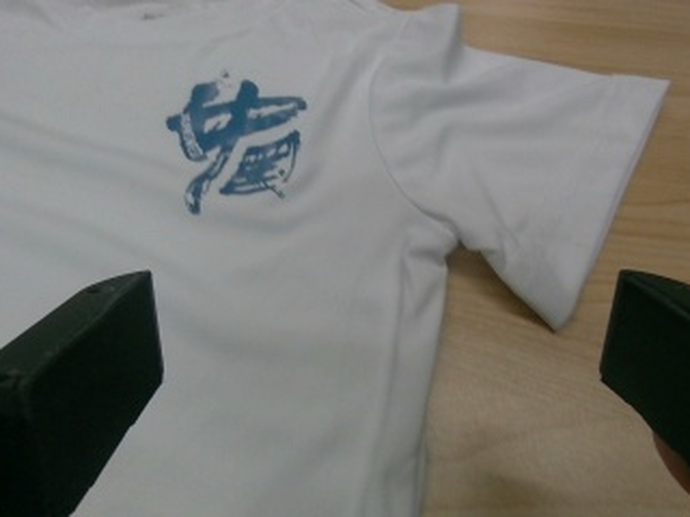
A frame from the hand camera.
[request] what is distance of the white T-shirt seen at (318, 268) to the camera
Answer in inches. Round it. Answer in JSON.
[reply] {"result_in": 7}
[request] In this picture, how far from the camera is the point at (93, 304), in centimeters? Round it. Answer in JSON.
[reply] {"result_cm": 7}
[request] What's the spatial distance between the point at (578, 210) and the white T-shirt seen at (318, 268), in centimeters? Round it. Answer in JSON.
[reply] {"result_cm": 10}
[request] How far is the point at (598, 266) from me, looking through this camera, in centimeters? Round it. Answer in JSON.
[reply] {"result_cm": 16}
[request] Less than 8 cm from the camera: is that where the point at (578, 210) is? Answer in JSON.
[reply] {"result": false}
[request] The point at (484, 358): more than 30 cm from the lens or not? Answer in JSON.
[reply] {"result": false}
